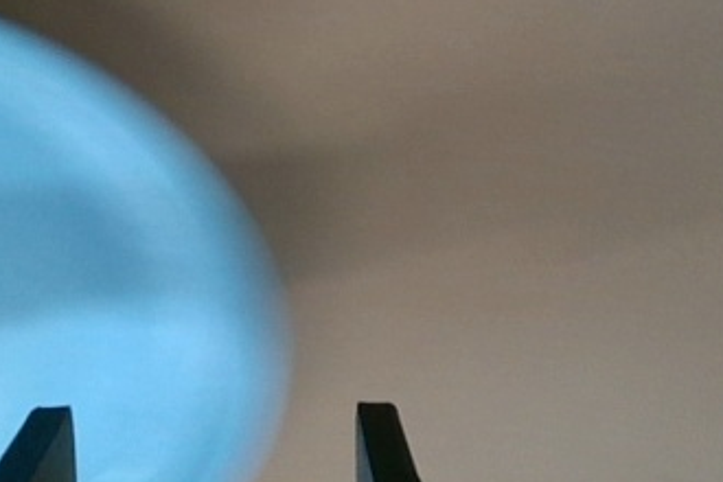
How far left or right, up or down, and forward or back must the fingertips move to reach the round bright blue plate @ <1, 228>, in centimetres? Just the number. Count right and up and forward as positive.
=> (-5.2, 3.6, 3.6)
